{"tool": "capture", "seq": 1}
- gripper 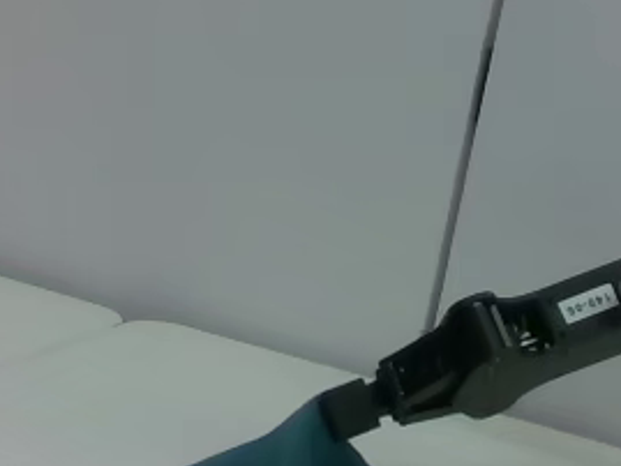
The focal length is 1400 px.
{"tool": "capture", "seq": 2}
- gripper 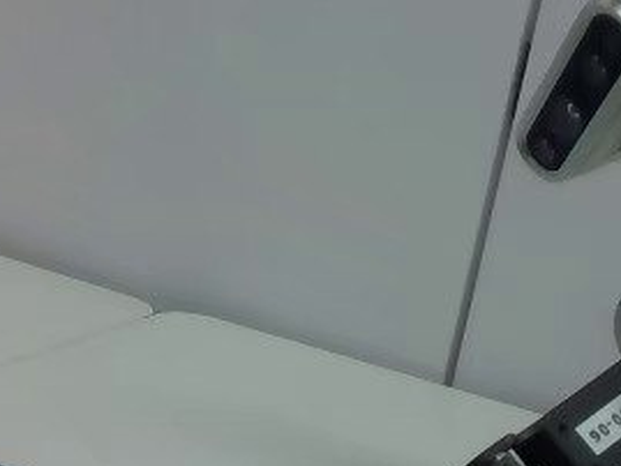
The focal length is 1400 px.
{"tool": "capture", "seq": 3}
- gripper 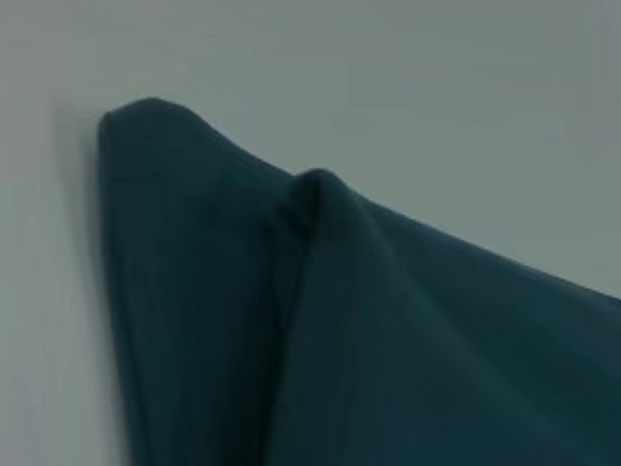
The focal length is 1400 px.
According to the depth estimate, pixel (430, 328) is 33.2 cm from the camera.
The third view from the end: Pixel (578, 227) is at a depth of 81.9 cm.
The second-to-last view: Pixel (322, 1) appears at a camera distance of 85.3 cm.
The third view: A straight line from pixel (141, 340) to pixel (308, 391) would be 3.9 cm long.
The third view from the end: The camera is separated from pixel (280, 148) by 86.9 cm.
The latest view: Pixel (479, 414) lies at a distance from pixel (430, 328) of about 2.5 cm.
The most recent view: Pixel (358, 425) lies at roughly 29.1 cm from the camera.
